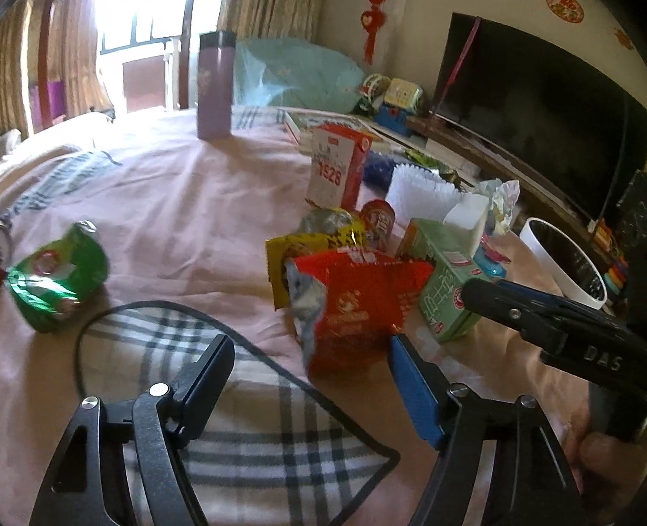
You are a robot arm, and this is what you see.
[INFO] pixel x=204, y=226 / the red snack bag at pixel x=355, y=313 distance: 15.8 cm
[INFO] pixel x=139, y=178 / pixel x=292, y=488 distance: 34.0 cm
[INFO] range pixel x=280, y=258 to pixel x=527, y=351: 21.9 cm
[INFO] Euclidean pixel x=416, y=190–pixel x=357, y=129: 27.6 cm
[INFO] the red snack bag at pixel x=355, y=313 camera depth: 11.8 cm
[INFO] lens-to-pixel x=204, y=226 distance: 20.8 cm
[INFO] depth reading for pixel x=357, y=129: 44.2 cm
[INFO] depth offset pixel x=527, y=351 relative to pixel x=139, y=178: -8.5 cm
